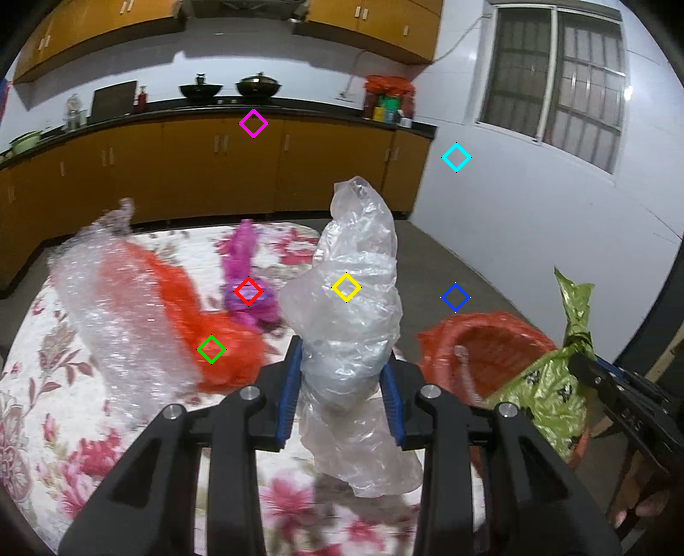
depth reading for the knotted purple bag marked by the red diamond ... 27.3 cm
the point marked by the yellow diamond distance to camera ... 11.1 cm
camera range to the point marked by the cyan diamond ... 164.2 cm
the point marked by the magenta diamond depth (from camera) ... 129.8 cm
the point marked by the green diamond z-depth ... 20.0 cm
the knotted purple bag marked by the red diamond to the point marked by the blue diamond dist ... 129.8 cm
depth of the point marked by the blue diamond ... 134.3 cm
